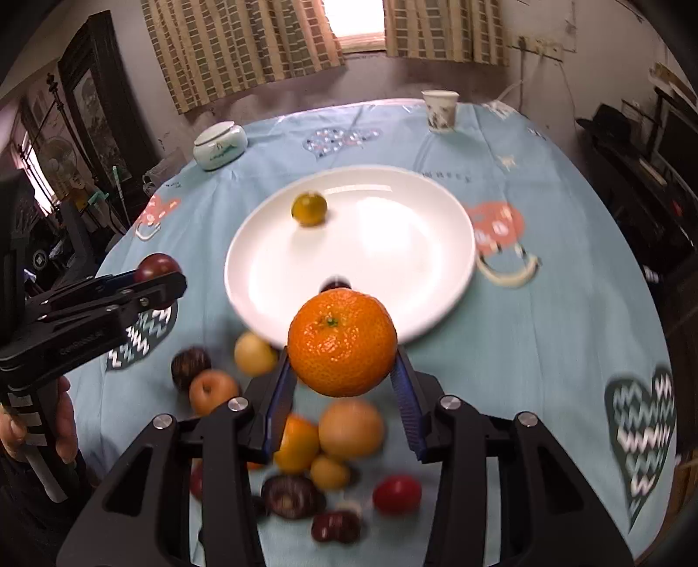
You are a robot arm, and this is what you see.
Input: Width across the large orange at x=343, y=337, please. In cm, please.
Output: 4.5 cm
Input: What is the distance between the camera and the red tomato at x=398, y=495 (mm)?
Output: 128 mm
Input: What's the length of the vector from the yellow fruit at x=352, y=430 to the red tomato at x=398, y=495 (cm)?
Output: 5.5 cm
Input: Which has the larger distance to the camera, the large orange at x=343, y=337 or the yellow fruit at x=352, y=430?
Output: The yellow fruit
